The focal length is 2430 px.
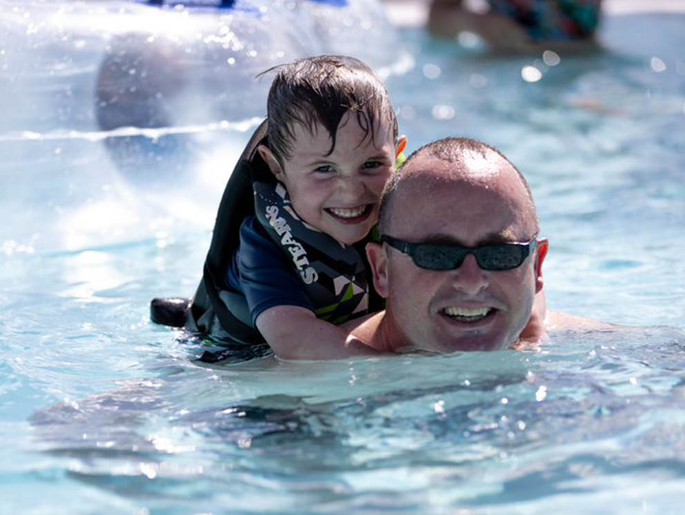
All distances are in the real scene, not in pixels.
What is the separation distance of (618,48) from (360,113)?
15.4m

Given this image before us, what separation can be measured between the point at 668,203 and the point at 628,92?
599 cm

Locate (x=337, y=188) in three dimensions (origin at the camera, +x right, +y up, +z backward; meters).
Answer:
(-0.01, 0.19, -6.86)

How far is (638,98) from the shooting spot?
1758cm

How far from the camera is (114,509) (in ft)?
17.5

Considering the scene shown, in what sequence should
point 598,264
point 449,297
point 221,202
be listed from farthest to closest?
point 598,264
point 221,202
point 449,297

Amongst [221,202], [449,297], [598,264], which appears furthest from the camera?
[598,264]

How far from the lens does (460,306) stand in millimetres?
6266

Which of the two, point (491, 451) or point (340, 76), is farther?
point (340, 76)

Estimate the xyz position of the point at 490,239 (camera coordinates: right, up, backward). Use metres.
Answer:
(0.38, 0.05, -6.21)

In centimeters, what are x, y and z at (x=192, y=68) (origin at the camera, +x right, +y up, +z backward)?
(-71, 89, -1141)

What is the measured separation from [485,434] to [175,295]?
4091mm

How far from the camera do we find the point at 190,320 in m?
8.30

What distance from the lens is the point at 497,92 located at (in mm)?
18375

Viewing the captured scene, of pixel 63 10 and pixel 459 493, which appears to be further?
pixel 63 10

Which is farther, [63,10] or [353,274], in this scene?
[63,10]

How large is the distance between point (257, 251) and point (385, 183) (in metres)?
0.53

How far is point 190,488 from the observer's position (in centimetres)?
550

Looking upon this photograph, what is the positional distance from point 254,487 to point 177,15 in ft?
21.1

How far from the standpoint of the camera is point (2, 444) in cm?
616

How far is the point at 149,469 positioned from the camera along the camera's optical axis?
5.66 m

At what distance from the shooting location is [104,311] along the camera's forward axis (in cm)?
912

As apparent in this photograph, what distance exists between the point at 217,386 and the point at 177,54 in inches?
186
